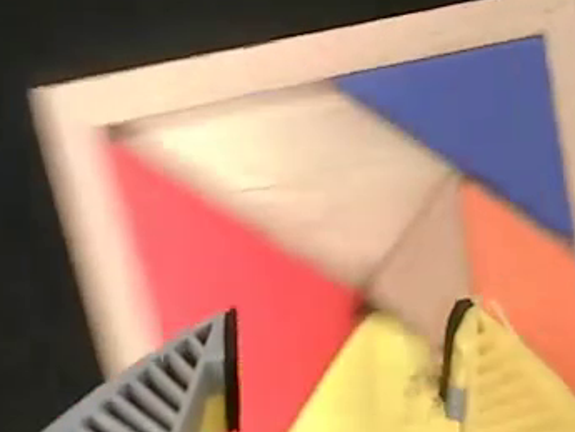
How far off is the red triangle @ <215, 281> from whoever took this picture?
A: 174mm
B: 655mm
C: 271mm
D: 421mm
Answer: A
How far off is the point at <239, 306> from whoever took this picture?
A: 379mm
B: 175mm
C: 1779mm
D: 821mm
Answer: B
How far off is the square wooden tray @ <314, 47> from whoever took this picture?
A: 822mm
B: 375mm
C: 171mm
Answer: C
